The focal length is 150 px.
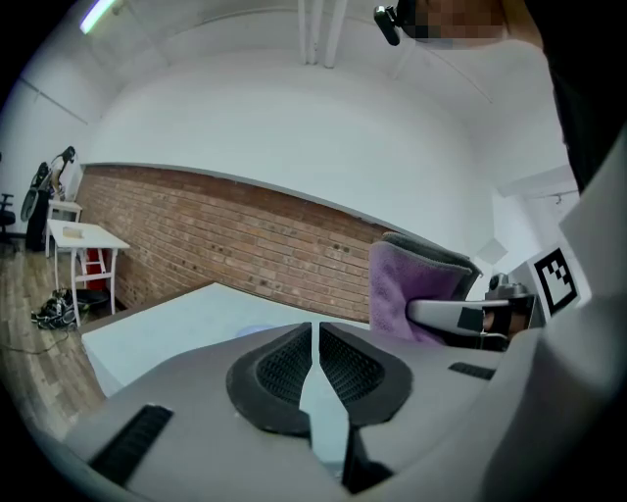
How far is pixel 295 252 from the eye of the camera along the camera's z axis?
36.57 inches

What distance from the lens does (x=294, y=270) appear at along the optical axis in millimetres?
923

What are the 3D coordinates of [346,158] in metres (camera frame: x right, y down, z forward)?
(0.201, -0.572, 0.818)

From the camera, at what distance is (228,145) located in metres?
0.76

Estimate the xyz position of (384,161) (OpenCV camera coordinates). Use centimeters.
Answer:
(46.7, -59.0, 83.4)

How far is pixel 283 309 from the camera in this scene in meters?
0.80

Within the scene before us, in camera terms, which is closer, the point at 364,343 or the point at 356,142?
the point at 364,343

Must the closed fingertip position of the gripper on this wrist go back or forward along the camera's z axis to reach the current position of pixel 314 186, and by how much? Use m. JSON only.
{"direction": "forward", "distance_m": 0.694}

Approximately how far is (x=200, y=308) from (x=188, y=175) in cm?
101.3

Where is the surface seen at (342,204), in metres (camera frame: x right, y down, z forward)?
(0.164, -0.265, 0.818)

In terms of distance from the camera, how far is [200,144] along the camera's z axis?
0.74m

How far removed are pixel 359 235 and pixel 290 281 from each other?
0.55 metres

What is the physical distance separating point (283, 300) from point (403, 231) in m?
0.88

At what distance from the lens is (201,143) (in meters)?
0.74

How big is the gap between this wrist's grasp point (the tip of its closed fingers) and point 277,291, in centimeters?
85.7

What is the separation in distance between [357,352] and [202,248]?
44.03 inches

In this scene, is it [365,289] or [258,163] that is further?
[365,289]

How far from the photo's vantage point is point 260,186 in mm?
858

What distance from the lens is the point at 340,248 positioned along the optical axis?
3.149 ft

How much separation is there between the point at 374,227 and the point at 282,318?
825 millimetres

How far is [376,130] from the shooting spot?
0.83m

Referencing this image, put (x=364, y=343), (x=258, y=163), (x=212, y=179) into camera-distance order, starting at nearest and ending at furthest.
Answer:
(x=364, y=343) → (x=258, y=163) → (x=212, y=179)

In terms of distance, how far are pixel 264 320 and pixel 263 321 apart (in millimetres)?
11

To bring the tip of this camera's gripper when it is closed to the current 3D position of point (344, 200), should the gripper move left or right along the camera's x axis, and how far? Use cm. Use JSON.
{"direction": "right", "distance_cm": 16.9}

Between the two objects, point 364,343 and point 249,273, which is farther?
point 249,273

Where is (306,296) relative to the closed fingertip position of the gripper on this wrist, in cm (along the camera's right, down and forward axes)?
(-5.7, 24.4, 81.3)

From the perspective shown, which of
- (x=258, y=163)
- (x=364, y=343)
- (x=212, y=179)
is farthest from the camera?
(x=212, y=179)
